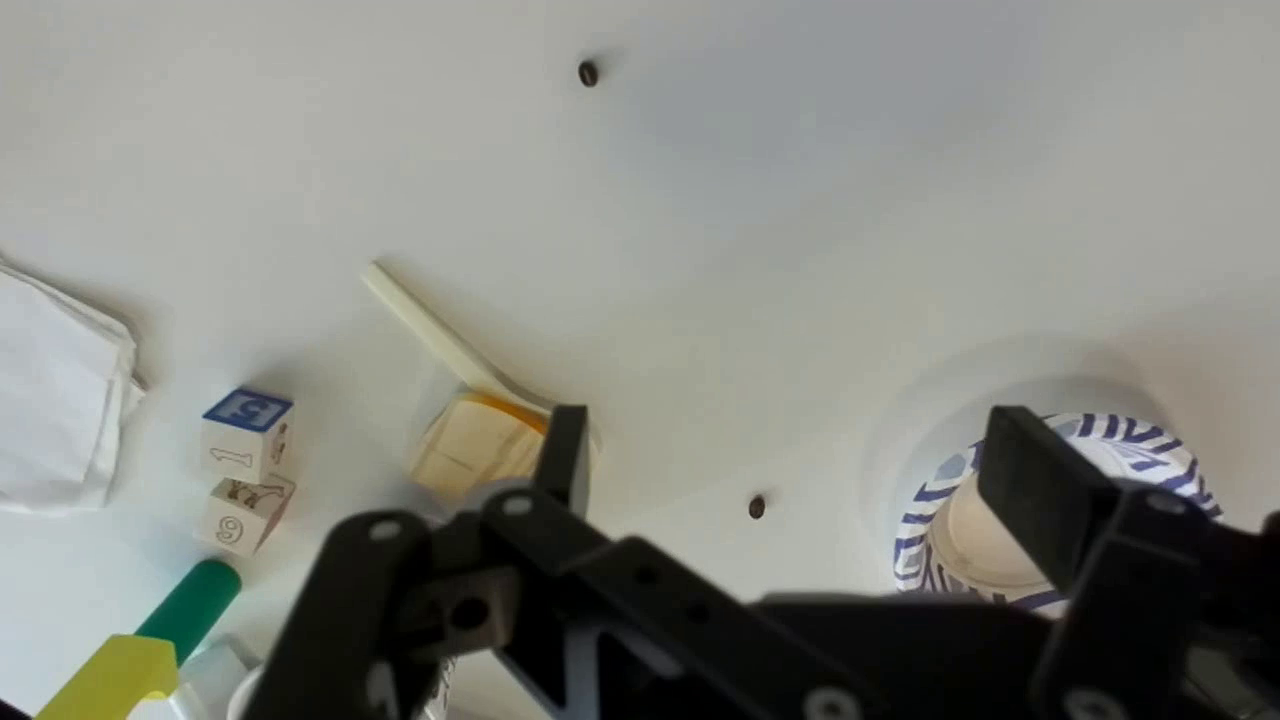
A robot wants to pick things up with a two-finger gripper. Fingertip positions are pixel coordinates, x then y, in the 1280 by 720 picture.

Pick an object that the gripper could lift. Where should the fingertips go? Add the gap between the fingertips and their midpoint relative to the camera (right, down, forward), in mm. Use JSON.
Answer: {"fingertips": [[217, 382], [294, 465]], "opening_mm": 55, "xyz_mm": [-193, 31, 365]}

